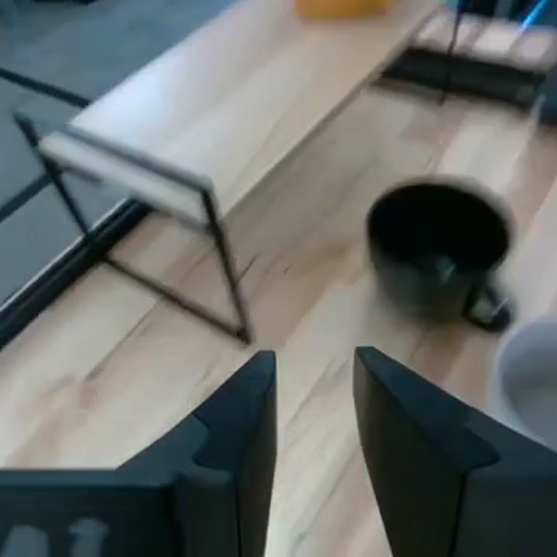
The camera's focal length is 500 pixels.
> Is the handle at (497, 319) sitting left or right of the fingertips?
right
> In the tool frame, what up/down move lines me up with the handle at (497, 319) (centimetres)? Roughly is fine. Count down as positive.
10
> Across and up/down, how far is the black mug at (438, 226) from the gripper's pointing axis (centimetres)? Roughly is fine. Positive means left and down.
(-14, 5)
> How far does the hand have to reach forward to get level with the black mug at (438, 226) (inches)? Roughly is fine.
13
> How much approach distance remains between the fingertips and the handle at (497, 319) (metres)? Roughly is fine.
0.25
